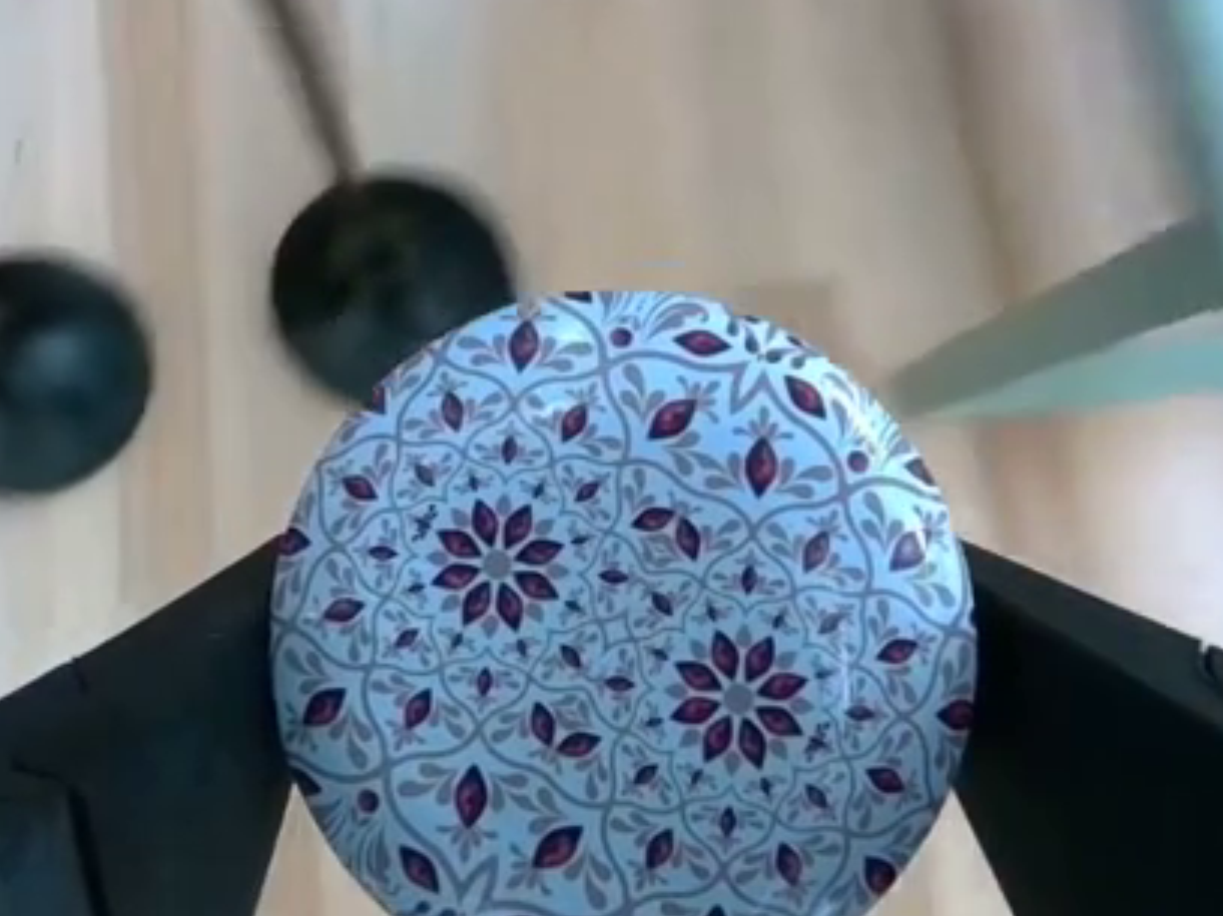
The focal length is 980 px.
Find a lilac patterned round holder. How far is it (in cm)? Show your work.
Pixel: (623, 635)
Edges: (274, 627), (972, 627)
Span in pixels = 972 − 274 = 698 px
Physical span ≈ 6.0 cm
Depth = focal length × physical span / span in pixels = 980 × 6.0 / 698 = 8.4 cm
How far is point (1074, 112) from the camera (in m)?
0.286
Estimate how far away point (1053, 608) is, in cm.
8.5
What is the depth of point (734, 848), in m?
0.080
